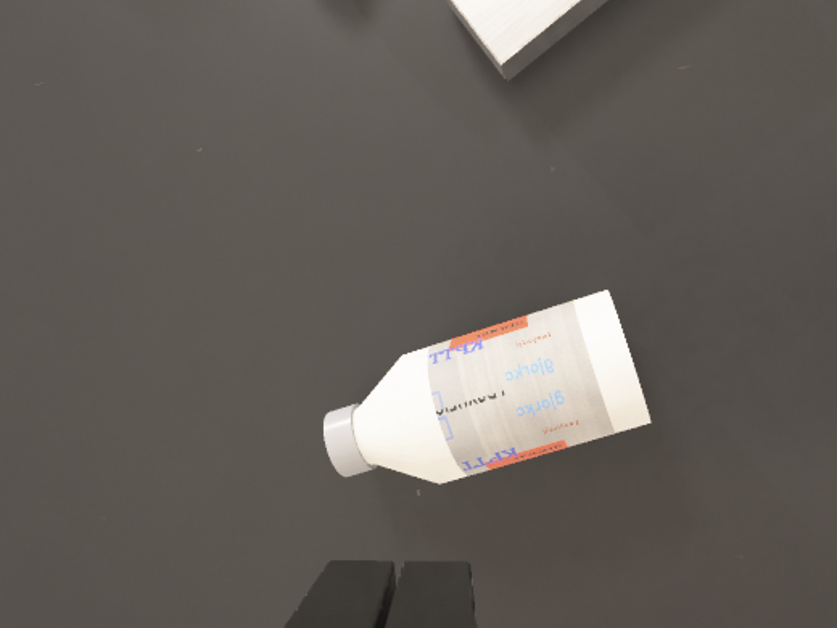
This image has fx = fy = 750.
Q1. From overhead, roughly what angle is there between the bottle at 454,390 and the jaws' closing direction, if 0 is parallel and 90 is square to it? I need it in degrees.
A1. 18

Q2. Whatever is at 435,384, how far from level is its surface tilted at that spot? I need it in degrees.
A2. 31

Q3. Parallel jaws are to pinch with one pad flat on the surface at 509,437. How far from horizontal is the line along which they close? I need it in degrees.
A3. 60

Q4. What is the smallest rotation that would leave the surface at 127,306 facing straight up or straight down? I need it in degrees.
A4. 0

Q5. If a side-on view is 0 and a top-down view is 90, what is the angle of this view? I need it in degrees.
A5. 77

